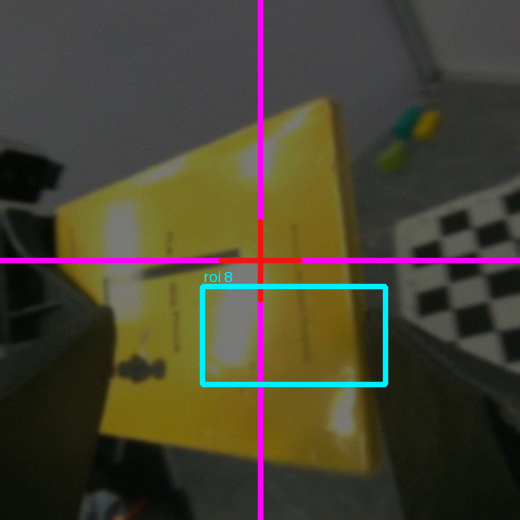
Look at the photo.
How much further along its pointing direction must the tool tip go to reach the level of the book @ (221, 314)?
roughly 4 centimeters

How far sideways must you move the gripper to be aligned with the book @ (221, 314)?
left by 1 centimeter

